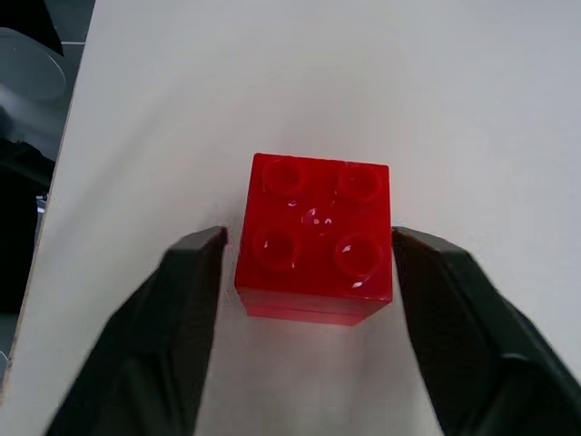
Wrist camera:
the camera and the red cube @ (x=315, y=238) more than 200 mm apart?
Nope.
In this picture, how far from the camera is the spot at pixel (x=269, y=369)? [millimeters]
101 mm.
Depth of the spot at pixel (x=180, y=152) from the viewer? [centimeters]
13.3 cm.
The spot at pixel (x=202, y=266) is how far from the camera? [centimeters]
8.2 cm.
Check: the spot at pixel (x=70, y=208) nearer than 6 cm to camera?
Nope.
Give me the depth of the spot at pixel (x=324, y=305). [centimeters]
9.2 cm.
